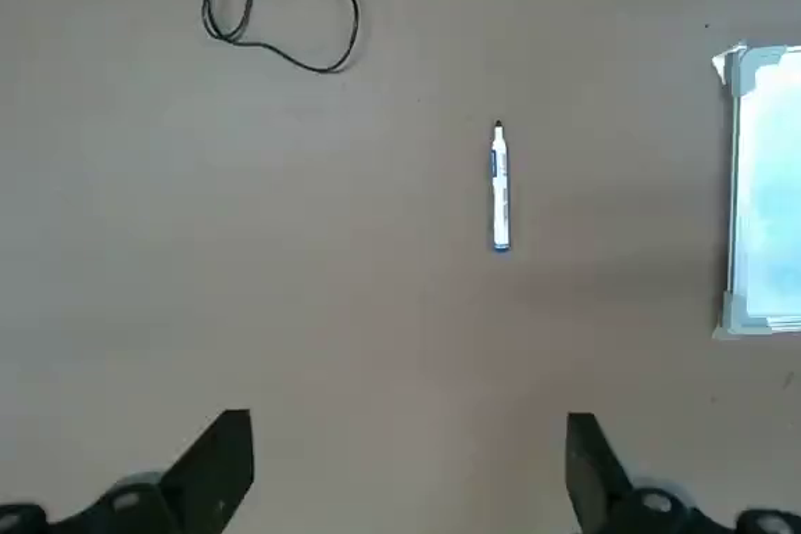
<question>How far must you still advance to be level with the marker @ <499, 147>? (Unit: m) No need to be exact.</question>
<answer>0.42 m</answer>
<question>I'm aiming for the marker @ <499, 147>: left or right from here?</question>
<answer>right</answer>
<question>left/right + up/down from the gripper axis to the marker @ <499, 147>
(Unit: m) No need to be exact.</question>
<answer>right: 0.06 m and up: 0.10 m</answer>
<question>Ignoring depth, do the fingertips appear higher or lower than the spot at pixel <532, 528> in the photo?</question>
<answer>higher</answer>
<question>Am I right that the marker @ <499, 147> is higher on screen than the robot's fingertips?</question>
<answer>yes</answer>
